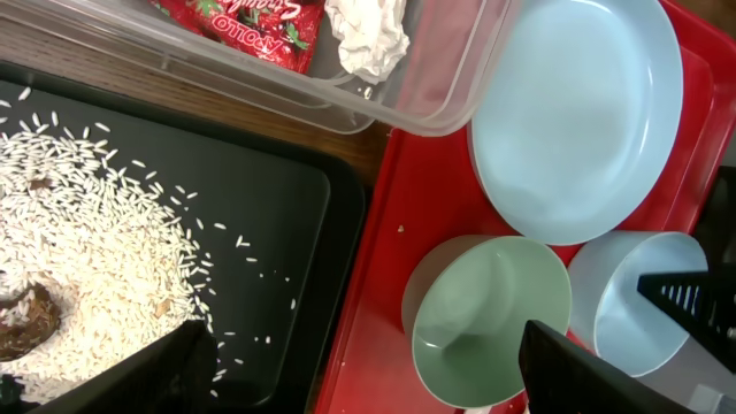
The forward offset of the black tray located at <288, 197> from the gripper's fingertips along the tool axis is 13 centimetres.
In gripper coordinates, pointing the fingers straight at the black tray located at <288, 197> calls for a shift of 5 centimetres to the left and 2 centimetres down.
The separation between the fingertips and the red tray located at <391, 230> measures 16 centimetres.
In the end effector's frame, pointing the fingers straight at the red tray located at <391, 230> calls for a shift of 2 centimetres to the right and 5 centimetres down.
